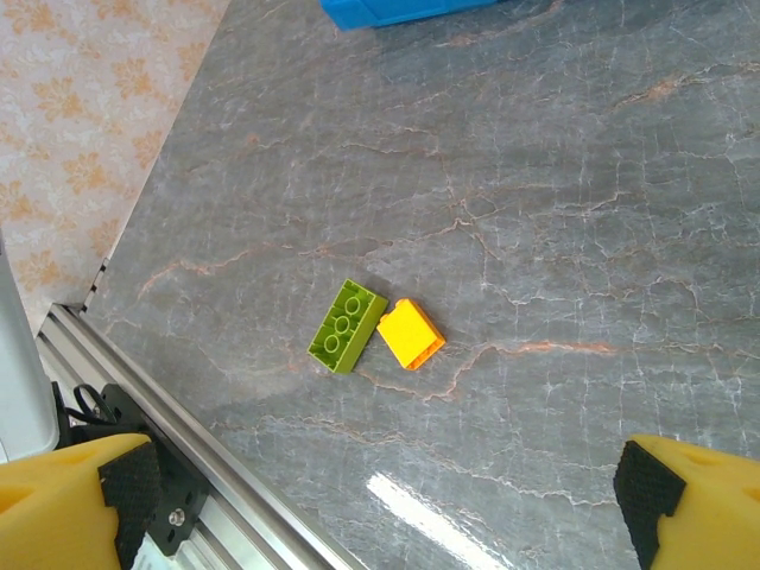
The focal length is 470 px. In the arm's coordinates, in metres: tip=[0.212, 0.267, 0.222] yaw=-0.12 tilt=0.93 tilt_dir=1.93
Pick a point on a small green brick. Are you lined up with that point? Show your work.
Small green brick: at (358, 309)
Spot straight below the gripper: (581, 447)
Error right in the image ≈ -0.136 m
Error up in the image ≈ 0.095 m
Image right, in the arm's axes = (cos(yaw), sin(yaw)) = (cos(-0.12), sin(-0.12)) = (0.993, -0.120)
Image up, in the arm's axes = (-sin(yaw), cos(yaw)) = (0.120, 0.993)
Move = error right × image right + error up × image up = -0.136 × (0.993, -0.120) + 0.095 × (0.120, 0.993) = (-0.124, 0.111) m
Target = tip + move = (0.212, 0.267) + (-0.124, 0.111) = (0.088, 0.378) m
Length of the move = √((-0.124)² + 0.111²) = 0.166 m
Lined up (within 0.02 m)? 0.166 ≥ 0.02, so no
